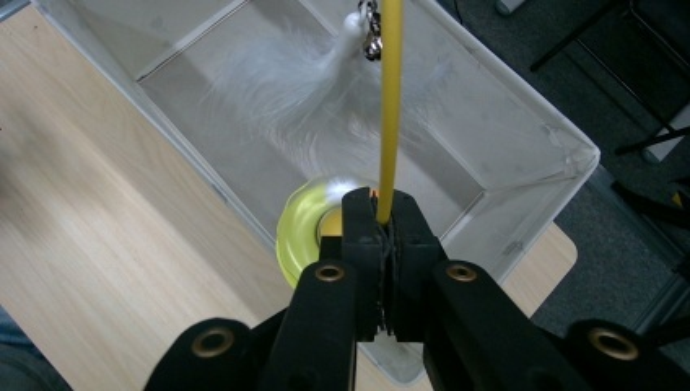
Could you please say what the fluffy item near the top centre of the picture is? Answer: It is a white feather attachment with a metal clasp, like a cat toy.
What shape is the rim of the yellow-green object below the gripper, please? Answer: Round.
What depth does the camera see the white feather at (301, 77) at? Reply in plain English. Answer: Roughly 50.7 cm.
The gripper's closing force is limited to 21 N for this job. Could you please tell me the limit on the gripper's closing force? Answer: The gripper's closing force is limited to 21 N.
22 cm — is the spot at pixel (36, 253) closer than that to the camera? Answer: No.
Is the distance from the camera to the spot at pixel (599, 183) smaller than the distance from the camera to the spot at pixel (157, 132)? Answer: No.
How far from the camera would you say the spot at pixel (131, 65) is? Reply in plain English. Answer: 46.1 cm or so.
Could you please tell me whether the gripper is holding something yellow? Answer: Yes, it is.
